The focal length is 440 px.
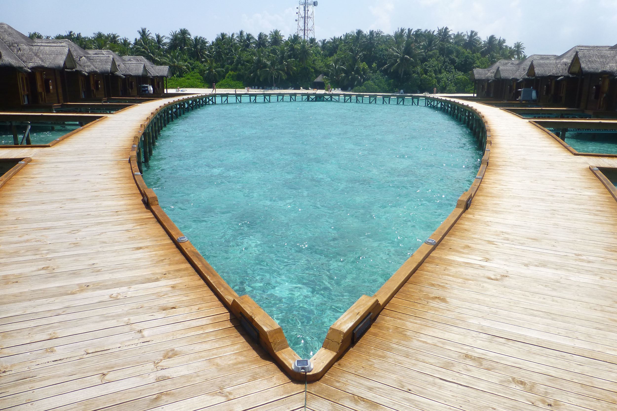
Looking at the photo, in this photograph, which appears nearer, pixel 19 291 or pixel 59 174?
pixel 19 291

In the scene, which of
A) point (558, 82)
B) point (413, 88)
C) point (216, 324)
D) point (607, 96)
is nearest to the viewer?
point (216, 324)

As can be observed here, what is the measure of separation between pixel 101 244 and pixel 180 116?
35.2 m

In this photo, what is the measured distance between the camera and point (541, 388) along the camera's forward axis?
3.61 m

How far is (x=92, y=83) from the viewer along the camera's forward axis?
113 feet

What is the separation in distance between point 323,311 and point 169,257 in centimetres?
360

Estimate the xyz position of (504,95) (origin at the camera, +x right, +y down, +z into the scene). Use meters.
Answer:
(19.22, -10.84, 42.66)

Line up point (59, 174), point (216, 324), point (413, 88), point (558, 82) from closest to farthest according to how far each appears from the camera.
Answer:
point (216, 324) < point (59, 174) < point (558, 82) < point (413, 88)

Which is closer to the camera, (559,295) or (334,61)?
(559,295)

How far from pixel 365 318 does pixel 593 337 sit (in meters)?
2.27

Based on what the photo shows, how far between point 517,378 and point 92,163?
11495 mm

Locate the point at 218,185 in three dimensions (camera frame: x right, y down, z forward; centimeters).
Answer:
(-351, -80, 1692)

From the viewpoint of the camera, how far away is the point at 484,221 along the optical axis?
303 inches

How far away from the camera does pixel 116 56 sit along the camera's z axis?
40656mm

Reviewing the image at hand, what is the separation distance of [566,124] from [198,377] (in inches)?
876

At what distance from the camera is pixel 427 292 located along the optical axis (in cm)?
522

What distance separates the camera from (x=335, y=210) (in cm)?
1401

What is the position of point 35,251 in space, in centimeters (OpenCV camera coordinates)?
(-389, 66, 619)

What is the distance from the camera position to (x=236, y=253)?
35.9 feet

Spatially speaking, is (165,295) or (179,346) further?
(165,295)

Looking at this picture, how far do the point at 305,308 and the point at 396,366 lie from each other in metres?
4.92

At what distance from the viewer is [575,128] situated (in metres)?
20.8

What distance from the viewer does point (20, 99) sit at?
2448 centimetres
